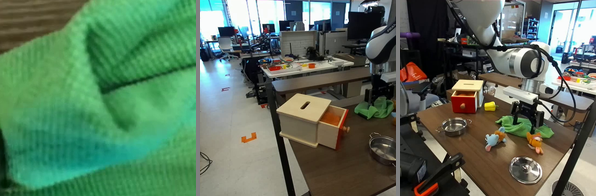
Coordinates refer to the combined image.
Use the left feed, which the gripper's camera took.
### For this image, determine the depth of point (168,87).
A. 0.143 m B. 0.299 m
A.

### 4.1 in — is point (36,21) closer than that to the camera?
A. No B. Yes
A.

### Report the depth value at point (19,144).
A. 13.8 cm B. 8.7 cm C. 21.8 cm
A.

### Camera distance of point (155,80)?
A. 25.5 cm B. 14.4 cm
B.

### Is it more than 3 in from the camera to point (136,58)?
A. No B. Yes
B.

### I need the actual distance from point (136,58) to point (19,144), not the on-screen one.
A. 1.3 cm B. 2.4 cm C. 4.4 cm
C.

